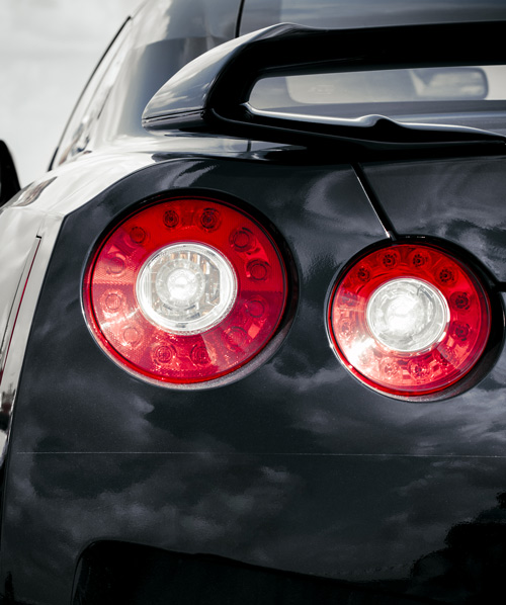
the bright lamp bulb seen at column 186, row 287 width across: 9cm
the taillight lens seen at column 186, row 290 width across: 18cm
the taillight lens seen at column 186, row 290 depth (from camera): 105cm
camera range to the bright lamp bulb seen at column 186, row 287: 105cm
